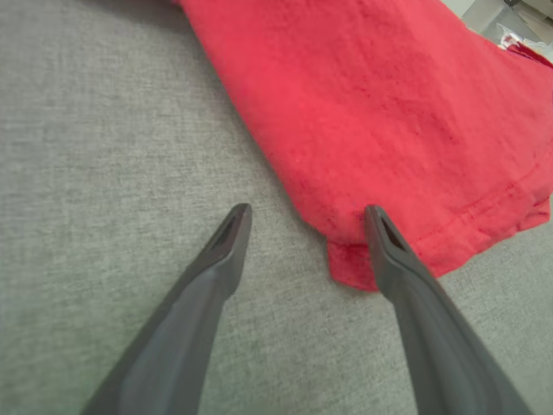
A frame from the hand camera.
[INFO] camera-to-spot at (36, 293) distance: 8.0 cm
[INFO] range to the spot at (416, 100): 11.6 cm
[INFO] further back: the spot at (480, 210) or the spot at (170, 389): the spot at (480, 210)
